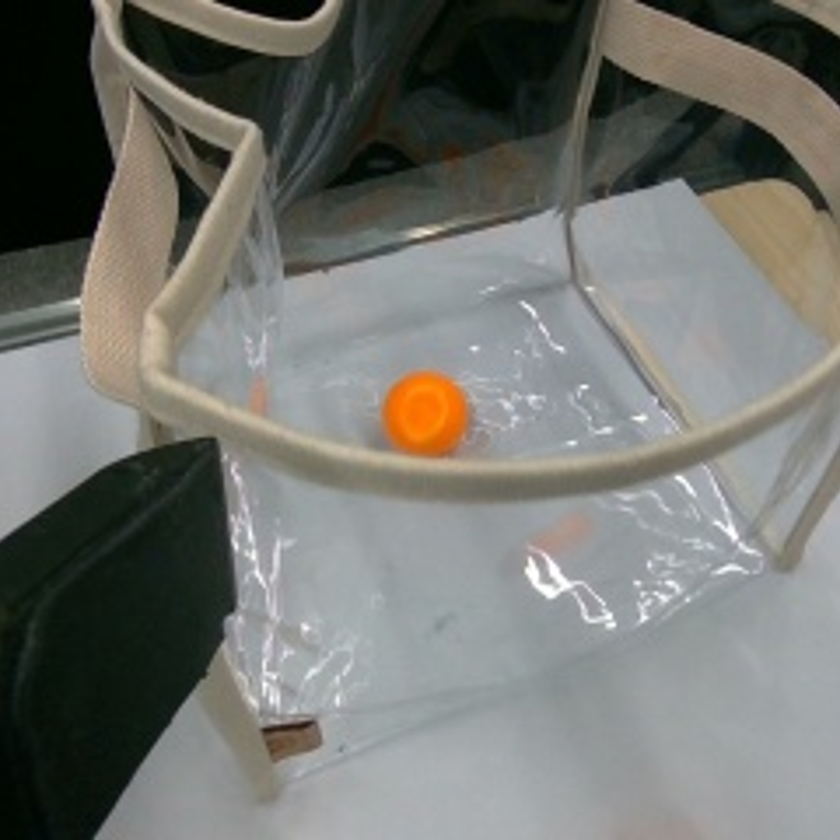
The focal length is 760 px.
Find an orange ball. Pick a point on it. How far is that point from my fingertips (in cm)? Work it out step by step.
Where the fingertips would meet: at (594, 463), depth ≈ 11.2 cm
Orange ball: at (425, 411), depth ≈ 35.6 cm
Ahead = object depth − fingertip depth = 35.6 − 11.2 = 24.4 cm
Right of the fingertips ≈ -6.0 cm
Down from the fingertips ≈ -1.0 cm
Distance = √(ahead² + right² + down²) = √(24.4² + (-6.0)² + (-1.0)²) = 25.1 cm
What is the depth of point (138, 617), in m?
0.07
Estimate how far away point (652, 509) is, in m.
0.37
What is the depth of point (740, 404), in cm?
40.6
